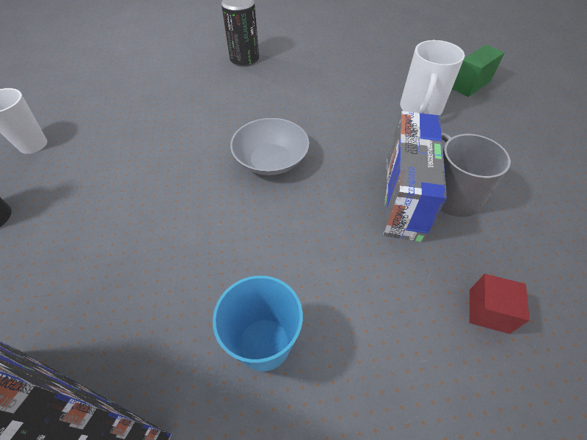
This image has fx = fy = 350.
Q1. What's the straight distance from the mug located at (475, 161) over to the can located at (241, 31) in inches?
A1. 20.3

Q2. Can you measure the point at (470, 302) to the cup located at (20, 122) in inches?
A2. 28.5

Q3. Find the distance between the point at (151, 438) and the camera. Give it in inches.
A3. 12.5

Q4. How far away from the viewer does the can located at (241, 31) sit in inches?
A4. 28.1

Q5. Is it more than 60 inches from the camera to the point at (4, 93)? Reply YES or NO.
A5. NO

Q6. What's farther from the viewpoint: the cup located at (20, 122) or the point at (258, 325)?
A6. cup located at (20, 122)

